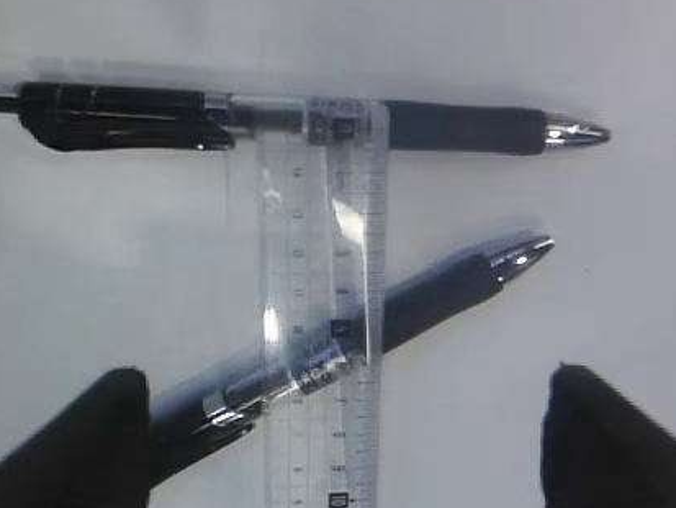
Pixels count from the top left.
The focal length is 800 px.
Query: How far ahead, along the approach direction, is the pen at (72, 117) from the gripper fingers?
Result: 8.3 centimetres
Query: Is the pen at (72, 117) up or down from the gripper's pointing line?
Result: up
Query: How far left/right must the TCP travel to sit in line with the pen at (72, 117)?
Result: 6.3 centimetres to the left
